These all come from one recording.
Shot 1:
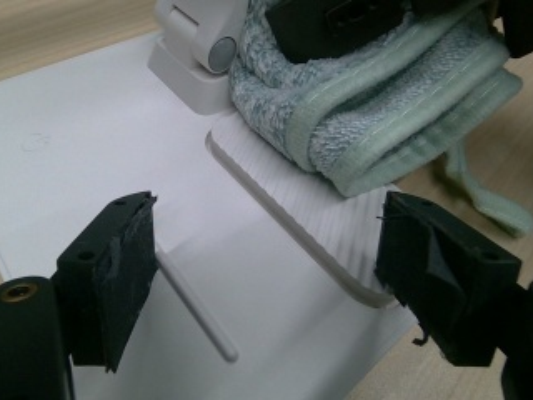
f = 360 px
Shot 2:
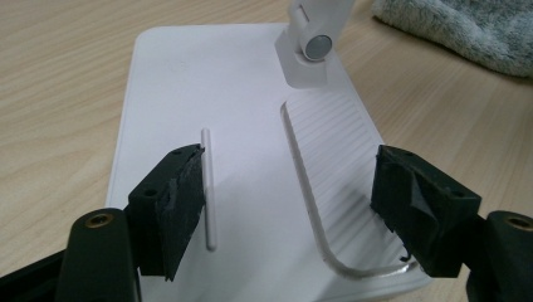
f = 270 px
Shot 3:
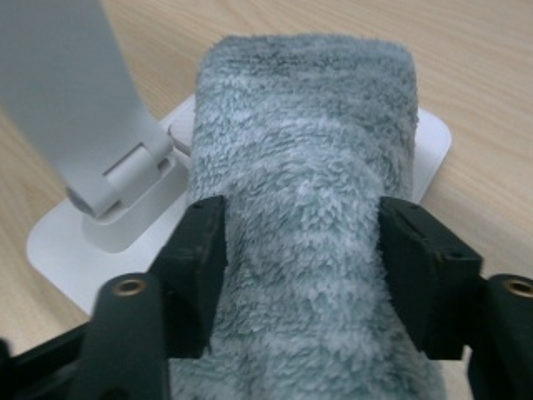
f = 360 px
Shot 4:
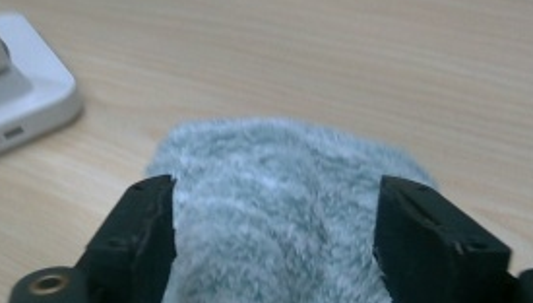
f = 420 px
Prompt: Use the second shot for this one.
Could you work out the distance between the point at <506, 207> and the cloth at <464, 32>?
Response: Approximately 14.6 cm.

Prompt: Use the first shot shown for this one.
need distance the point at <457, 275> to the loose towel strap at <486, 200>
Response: Approximately 10.7 cm.

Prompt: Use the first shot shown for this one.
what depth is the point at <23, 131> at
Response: Approximately 12.9 cm.

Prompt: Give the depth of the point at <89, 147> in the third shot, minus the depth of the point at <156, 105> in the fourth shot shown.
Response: -10.9 cm.

